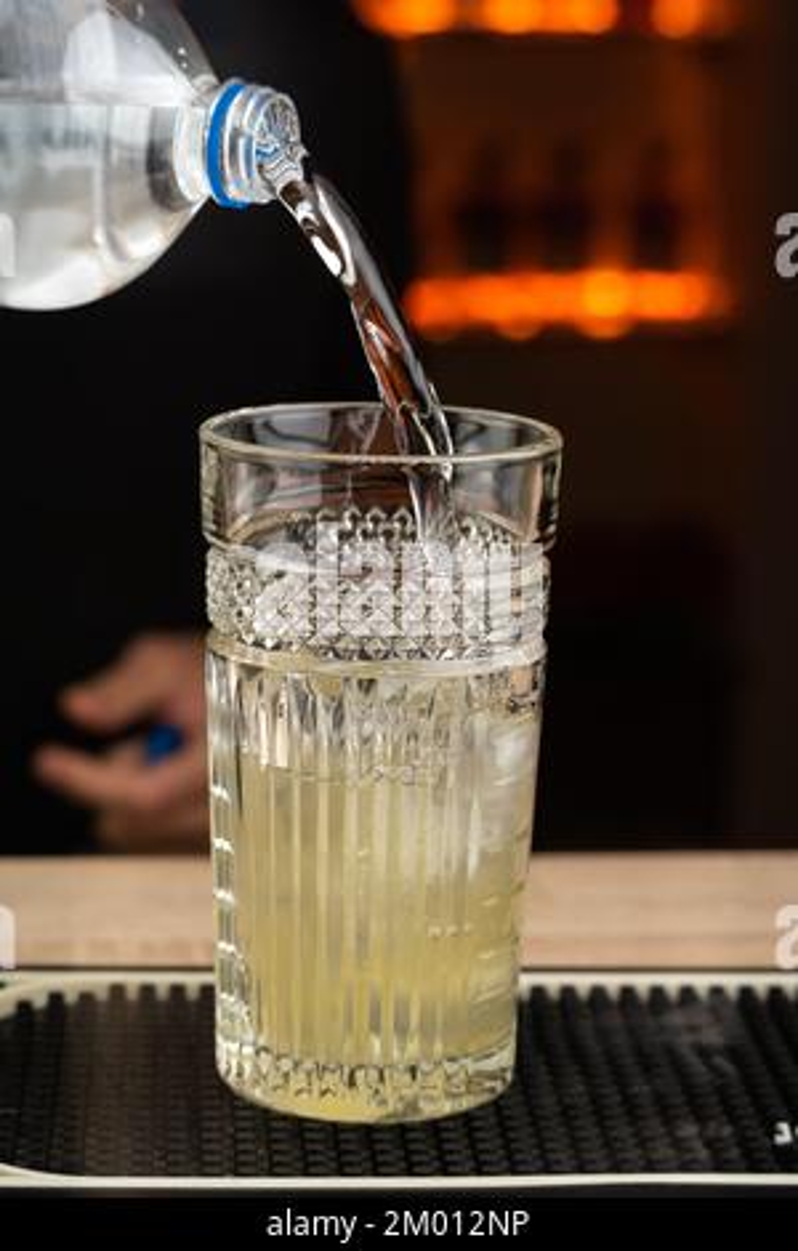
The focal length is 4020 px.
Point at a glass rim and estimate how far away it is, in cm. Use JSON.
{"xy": [272, 453], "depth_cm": 90.3}
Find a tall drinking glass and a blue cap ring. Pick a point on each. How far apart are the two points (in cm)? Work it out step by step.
Tall drinking glass: at (373, 751), depth ≈ 91.2 cm
Blue cap ring: at (219, 145), depth ≈ 91.1 cm
Difference across the image ≈ 14.2 cm
Depth difference = 91.2 - 91.1 = 0.1 cm
Distance = sqrt(difference across the image^2 + depth difference^2) = sqrt(14.2^2 + 0.1^2) = 14.2 cm
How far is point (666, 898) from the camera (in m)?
1.055
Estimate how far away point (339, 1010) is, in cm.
92.6
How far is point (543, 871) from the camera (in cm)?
107.6
